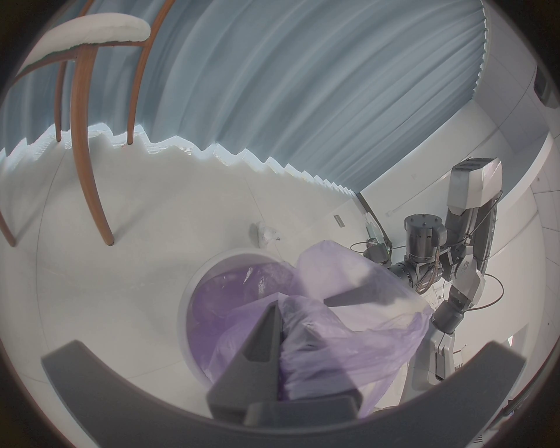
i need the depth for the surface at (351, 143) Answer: Approximately 105.5 cm.
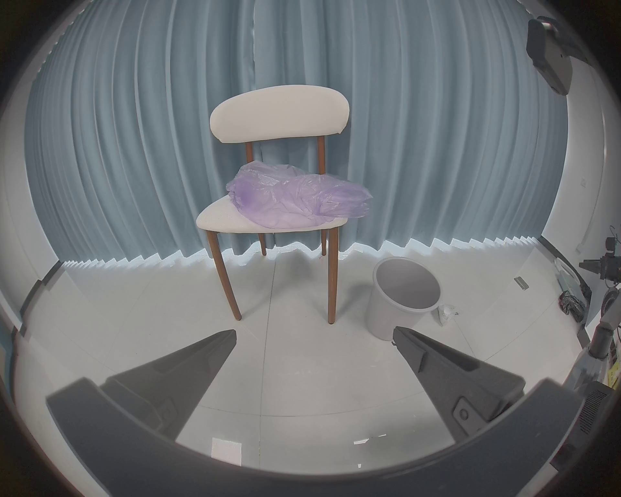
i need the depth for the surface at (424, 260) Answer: Approximately 88.0 cm.
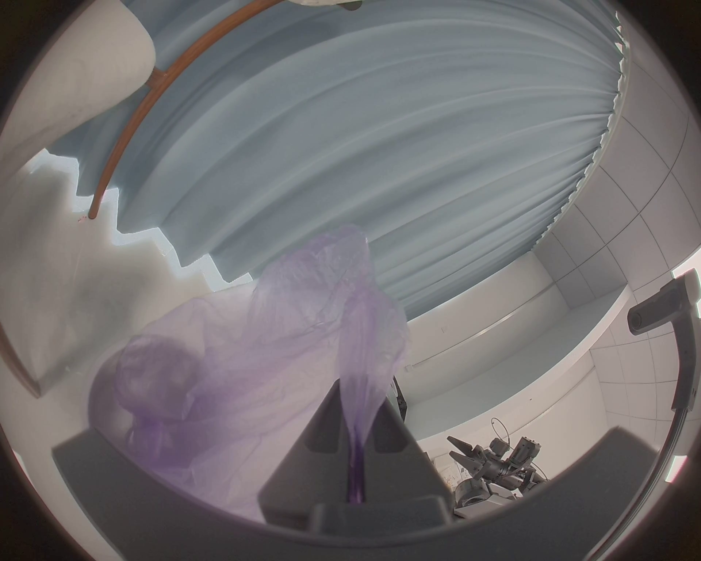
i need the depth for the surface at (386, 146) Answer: Approximately 47.0 cm.
